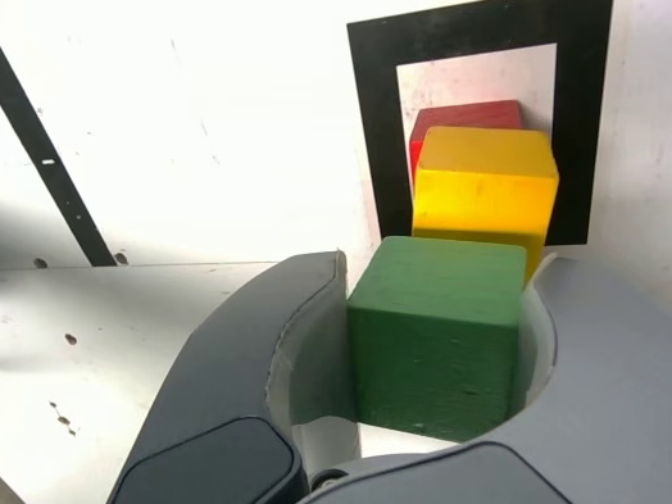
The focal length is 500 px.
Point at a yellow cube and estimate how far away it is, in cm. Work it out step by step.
Position in the image: (485, 181)
Edge pixels: (416, 176), (552, 210)
Apparent size = sqrt((552 - 416)**2 + (210 - 176)**2) = 140 px
Actual size ~ 3.8 cm
Distance from the camera = focal length * actual size / apparent size = 500 * 3.8 / 140 = 13.6 cm
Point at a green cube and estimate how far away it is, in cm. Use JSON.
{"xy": [405, 322], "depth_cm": 11.2}
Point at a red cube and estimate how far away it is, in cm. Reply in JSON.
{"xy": [490, 116], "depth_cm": 19.3}
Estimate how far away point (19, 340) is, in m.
0.38
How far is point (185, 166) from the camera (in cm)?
25.5
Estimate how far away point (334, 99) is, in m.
0.22
